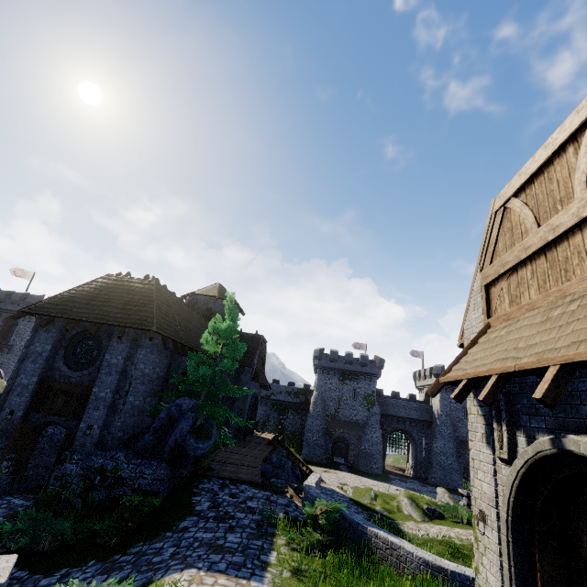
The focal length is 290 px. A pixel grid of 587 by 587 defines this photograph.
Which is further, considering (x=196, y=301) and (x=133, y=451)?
(x=196, y=301)

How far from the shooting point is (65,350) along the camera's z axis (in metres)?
14.5

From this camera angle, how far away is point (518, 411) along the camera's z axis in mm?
5410

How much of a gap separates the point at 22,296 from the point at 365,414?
55791 mm

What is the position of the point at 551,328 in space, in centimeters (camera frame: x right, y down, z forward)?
(386, 53, 438)

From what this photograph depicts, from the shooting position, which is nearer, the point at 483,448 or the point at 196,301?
the point at 483,448

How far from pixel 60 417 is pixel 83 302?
552 cm

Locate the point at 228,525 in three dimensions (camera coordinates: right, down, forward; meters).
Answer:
(-2.02, 7.22, 9.15)

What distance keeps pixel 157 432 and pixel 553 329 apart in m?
14.1

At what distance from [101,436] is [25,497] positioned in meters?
3.43

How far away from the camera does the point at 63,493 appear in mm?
11562

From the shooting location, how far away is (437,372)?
48000 millimetres

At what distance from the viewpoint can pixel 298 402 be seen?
50.5 meters

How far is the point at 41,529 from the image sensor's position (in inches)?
342

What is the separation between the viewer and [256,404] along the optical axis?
28.3 m

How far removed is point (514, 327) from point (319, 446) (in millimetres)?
45487

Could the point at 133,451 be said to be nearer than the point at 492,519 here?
No

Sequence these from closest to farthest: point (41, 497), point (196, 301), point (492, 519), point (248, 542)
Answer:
point (492, 519) < point (248, 542) < point (41, 497) < point (196, 301)

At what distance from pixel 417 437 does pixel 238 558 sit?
49.5 meters

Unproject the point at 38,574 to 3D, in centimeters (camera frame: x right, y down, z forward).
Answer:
(-684, 755, 789)

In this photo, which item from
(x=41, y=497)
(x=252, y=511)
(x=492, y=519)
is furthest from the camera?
(x=41, y=497)

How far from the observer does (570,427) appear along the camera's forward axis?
169 inches

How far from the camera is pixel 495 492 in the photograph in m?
5.71
